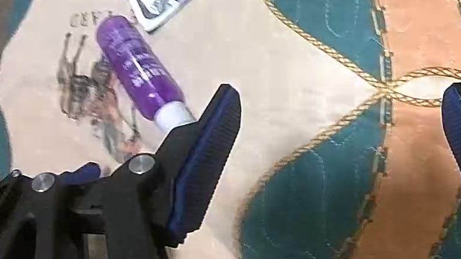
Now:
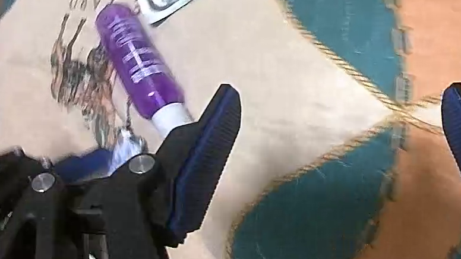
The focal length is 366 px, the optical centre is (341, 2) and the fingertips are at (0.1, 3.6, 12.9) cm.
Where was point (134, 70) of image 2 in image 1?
[134, 75]
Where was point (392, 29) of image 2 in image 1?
[371, 12]
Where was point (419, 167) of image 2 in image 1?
[407, 140]
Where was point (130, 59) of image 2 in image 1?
[130, 65]
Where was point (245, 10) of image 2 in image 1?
[233, 9]
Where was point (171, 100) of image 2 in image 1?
[171, 99]
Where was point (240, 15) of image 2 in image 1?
[229, 14]
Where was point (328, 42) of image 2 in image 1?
[311, 30]
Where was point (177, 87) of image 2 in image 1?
[175, 87]
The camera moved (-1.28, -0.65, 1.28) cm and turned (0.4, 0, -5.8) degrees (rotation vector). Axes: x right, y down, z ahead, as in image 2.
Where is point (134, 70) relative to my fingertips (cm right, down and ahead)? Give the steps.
Match in image 1: (134, 75)
Lens distortion: too large to triangulate
Depth: about 19.8 cm
Right of the camera: about -12.9 cm
Down from the camera: about 4.2 cm
From the fingertips = (right, down, depth) - fingertips = (-12.9, 4.2, 19.8) - (0.1, 3.6, 12.9) = (-13.0, 0.6, 6.9) cm
If I closed now, would that point be between the fingertips? no
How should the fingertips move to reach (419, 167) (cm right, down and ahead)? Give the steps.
Match in image 1: (407, 140)
Lens distortion: too large to triangulate
Depth: about 17.8 cm
Right of the camera: about 4.1 cm
Down from the camera: about 8.8 cm
From the fingertips = (right, down, depth) - fingertips = (4.1, 8.8, 17.8) - (0.1, 3.6, 12.9) = (4.0, 5.2, 4.9) cm
If I closed now, would that point be between the fingertips? no
